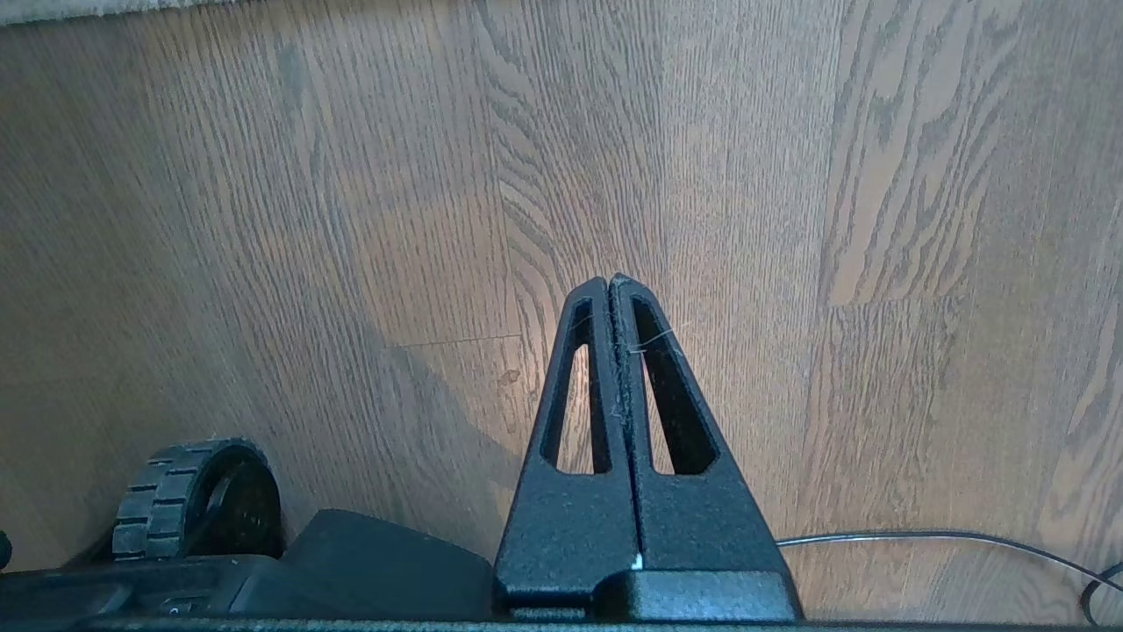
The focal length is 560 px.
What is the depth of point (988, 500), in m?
0.556
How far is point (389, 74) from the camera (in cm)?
39.9
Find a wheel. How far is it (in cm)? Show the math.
Location: (200, 503)
Edge pixels: (121, 501), (278, 496)
Span in the image = √((278 - 121)² + (501 - 496)²) = 157 px
True span ≈ 12.5 cm
Depth = focal length · true span / span in the image = 560 · 12.5 / 157 = 44.6 cm
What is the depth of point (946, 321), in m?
0.475
